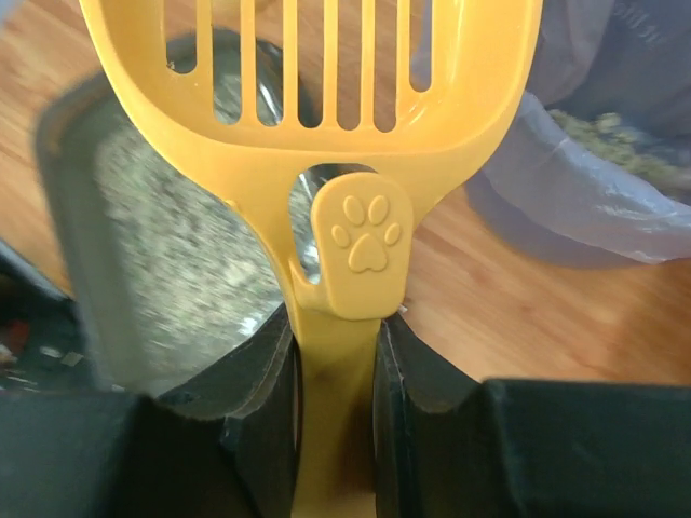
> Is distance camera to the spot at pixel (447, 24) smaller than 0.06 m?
No
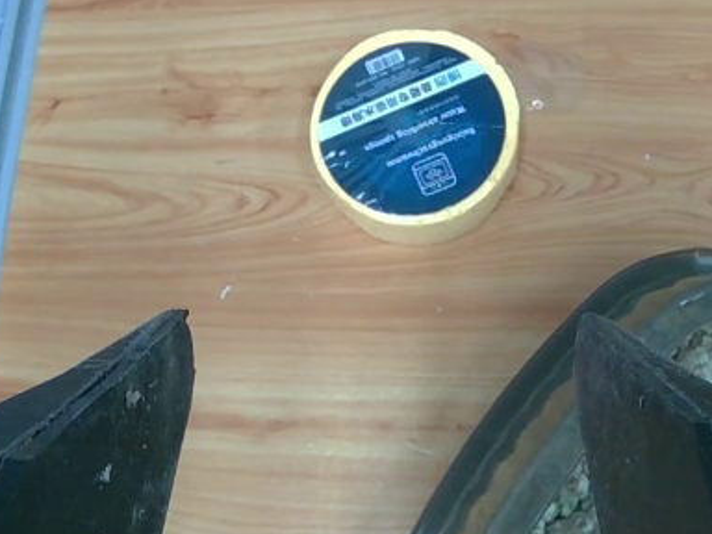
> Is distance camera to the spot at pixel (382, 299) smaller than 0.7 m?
Yes
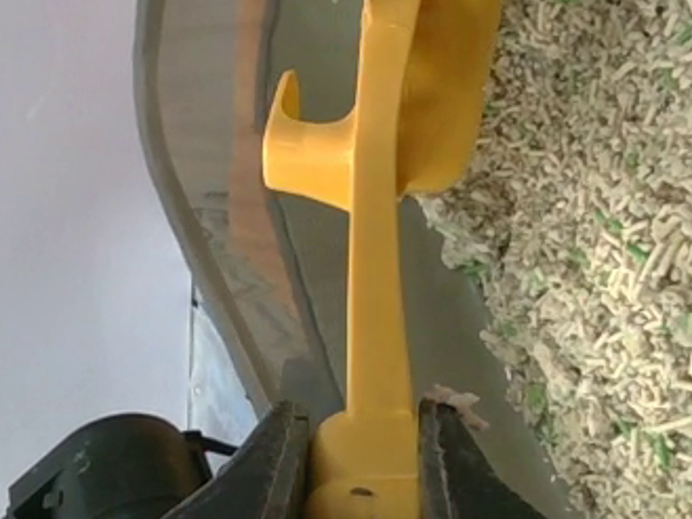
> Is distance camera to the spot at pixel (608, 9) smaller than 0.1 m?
No
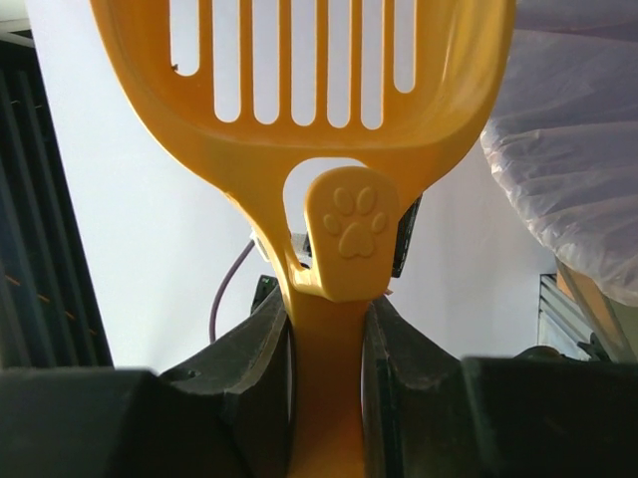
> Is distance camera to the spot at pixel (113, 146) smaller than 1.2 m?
Yes
